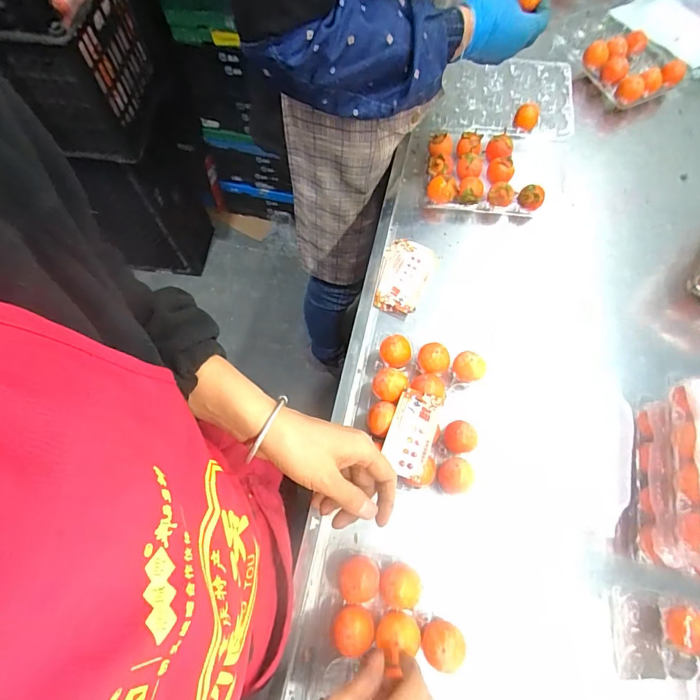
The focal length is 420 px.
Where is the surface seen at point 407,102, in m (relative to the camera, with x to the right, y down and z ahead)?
(0.070, -0.302, 0.515)

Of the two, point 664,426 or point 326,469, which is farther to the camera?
point 664,426

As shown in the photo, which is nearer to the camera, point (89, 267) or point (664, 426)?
point (89, 267)

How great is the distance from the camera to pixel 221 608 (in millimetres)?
228

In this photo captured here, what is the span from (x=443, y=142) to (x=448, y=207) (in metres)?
0.107

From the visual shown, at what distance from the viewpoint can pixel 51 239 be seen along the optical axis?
205mm

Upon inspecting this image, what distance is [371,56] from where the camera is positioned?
46.6 cm

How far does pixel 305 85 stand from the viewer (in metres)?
0.464

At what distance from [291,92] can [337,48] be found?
7.0 centimetres

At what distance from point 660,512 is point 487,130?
60.5 cm

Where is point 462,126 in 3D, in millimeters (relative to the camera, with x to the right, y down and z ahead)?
(193, -384, 727)

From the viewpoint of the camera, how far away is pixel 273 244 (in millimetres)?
1587

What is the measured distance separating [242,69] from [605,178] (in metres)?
0.910

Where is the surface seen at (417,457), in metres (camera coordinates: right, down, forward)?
(0.075, 0.121, 0.474)

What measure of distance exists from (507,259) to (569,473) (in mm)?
361

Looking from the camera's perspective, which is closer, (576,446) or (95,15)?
(576,446)

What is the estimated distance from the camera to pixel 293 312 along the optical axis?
148.8 cm

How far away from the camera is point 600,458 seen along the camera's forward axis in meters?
0.521

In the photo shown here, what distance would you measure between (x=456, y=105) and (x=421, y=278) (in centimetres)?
36.3

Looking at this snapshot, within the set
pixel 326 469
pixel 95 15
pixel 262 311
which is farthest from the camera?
pixel 262 311

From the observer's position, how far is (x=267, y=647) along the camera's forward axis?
36.7 cm

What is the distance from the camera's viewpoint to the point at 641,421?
1.667 feet

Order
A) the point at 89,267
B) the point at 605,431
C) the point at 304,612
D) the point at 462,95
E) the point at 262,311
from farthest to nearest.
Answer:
1. the point at 262,311
2. the point at 462,95
3. the point at 605,431
4. the point at 304,612
5. the point at 89,267
